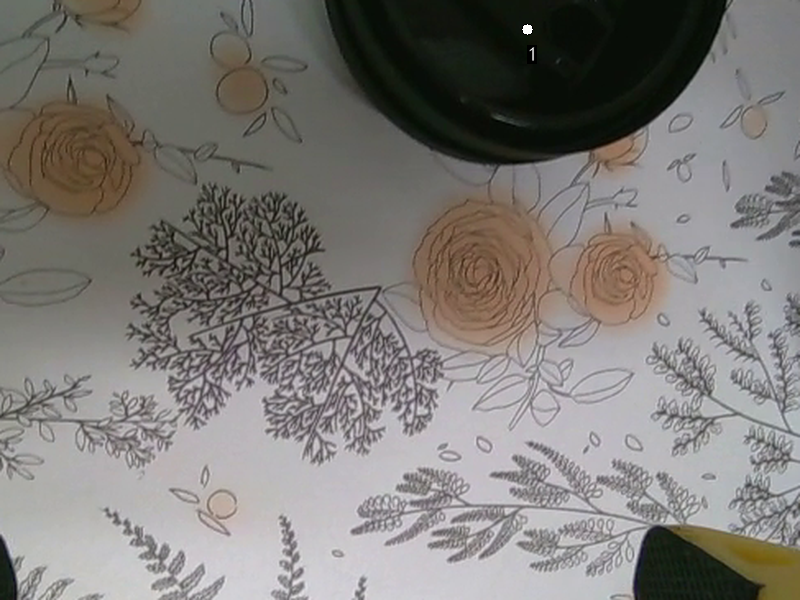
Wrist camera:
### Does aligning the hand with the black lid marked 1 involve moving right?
yes

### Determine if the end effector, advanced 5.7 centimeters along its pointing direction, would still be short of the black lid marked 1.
yes

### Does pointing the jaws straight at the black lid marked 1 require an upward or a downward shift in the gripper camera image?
up

